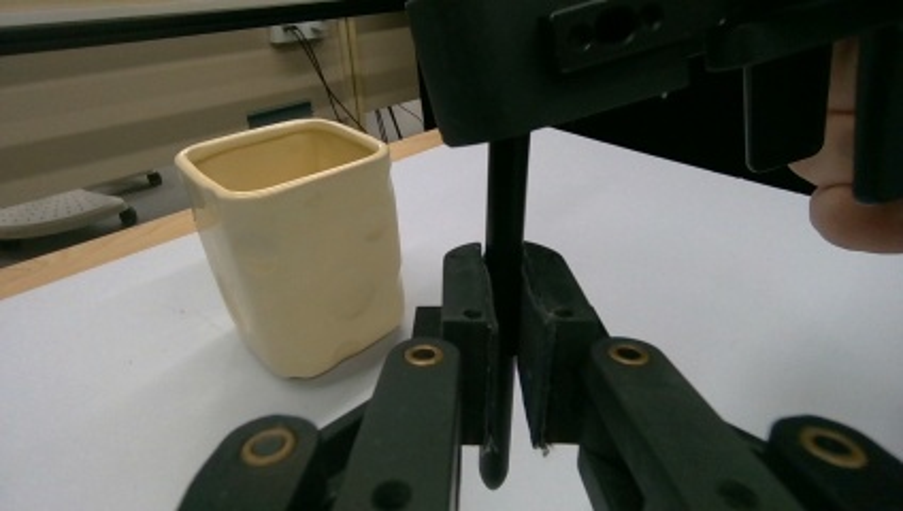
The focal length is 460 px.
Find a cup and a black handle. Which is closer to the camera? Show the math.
Cup: at (292, 245), depth ≈ 19.4 cm
Black handle: at (507, 192), depth ≈ 8.3 cm
Compare the depths: 8.3 < 19.4
Closer to the camera: black handle
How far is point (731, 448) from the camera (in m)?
0.05
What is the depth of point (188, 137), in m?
1.29
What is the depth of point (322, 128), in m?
0.25
